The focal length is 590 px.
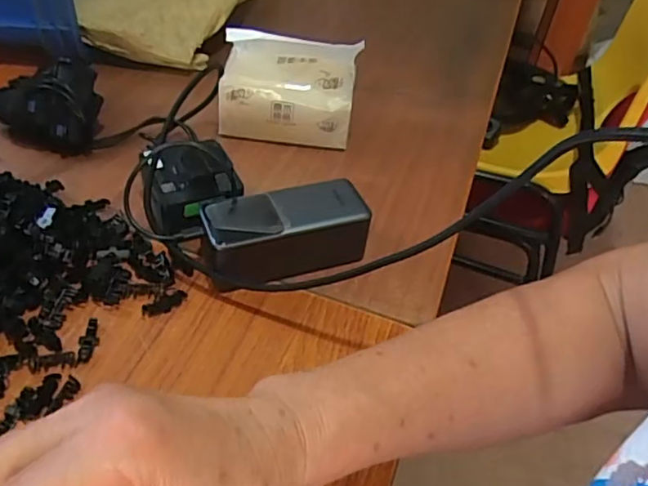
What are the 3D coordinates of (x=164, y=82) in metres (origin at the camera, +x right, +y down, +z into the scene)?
(-0.192, -0.194, 0.694)

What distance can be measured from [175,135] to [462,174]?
11.56 inches

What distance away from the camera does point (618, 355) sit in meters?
0.318

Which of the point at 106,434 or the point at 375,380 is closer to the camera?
the point at 106,434

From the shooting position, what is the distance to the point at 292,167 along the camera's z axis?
0.595 meters

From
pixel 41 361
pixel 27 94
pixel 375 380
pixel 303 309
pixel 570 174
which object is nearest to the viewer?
pixel 375 380

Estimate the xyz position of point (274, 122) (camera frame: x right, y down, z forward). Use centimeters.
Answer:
(-5.0, -12.1, 58.7)

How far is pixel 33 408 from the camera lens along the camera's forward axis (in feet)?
1.211

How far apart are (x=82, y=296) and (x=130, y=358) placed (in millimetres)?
66

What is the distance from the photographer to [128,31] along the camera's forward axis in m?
0.659

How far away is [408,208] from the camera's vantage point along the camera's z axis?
563mm

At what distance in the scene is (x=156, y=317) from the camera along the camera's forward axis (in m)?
0.434

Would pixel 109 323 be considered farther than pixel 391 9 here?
No

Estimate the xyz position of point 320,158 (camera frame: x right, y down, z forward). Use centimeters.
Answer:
(-0.4, -8.7, 60.3)

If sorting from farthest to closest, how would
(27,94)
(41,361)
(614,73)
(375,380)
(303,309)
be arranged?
1. (614,73)
2. (27,94)
3. (303,309)
4. (41,361)
5. (375,380)

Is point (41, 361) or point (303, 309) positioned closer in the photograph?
point (41, 361)

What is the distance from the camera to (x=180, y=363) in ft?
1.345

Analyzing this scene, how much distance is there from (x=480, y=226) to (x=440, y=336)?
2.381 ft

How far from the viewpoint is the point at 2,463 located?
19.8 cm

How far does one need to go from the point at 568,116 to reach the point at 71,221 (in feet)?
2.956

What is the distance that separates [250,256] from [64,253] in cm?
14.8

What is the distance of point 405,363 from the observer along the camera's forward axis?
0.947ft
